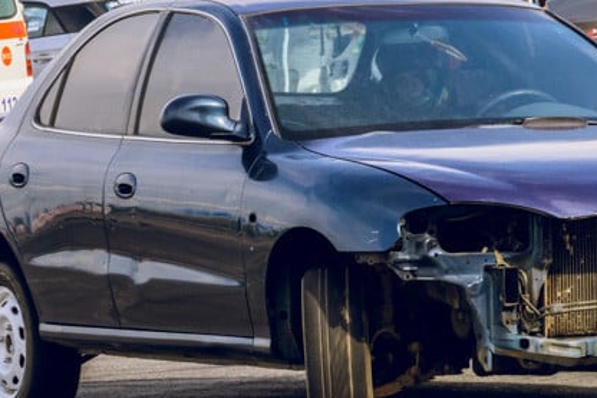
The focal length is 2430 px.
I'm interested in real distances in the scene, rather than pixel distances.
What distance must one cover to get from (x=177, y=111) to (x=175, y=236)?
1.56 feet

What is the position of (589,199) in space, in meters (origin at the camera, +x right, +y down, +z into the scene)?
(0.89, 0.00, 7.42)

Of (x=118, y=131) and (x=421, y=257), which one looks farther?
(x=118, y=131)

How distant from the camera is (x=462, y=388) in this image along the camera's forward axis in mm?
9590

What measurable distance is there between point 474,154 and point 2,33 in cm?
1615

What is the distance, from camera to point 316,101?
8.45 metres

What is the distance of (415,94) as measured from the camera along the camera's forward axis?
852 centimetres

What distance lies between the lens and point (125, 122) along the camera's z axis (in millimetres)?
9075

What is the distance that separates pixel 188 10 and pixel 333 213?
67.3 inches

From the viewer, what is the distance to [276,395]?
9.85 metres

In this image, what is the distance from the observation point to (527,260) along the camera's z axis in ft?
24.6

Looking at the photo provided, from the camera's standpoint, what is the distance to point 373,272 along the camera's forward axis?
783 centimetres

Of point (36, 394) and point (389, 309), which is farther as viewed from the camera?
point (36, 394)

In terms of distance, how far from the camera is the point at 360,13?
28.8 ft

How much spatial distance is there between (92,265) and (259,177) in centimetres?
118

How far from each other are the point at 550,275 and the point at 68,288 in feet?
7.68

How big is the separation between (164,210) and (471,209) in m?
1.48

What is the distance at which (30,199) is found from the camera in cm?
941

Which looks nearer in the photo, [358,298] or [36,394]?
[358,298]

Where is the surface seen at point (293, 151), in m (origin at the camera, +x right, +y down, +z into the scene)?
(-0.02, -0.16, 8.09)

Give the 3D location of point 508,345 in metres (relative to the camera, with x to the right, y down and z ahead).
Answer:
(0.65, 0.45, 7.51)
